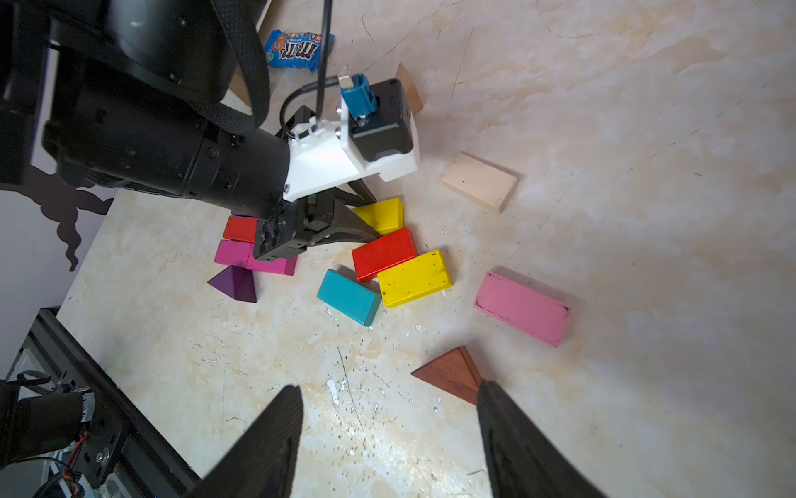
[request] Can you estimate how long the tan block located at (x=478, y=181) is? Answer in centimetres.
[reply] 6.2 centimetres
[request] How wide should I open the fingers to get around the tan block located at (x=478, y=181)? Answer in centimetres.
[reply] 3.6 centimetres
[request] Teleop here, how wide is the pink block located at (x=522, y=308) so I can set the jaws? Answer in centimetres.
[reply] 3.0 centimetres
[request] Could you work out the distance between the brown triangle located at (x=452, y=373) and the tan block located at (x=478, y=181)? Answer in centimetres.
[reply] 15.1 centimetres
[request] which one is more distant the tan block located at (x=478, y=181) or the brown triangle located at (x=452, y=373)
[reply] the tan block
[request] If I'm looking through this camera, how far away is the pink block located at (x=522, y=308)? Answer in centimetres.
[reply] 20.8 centimetres
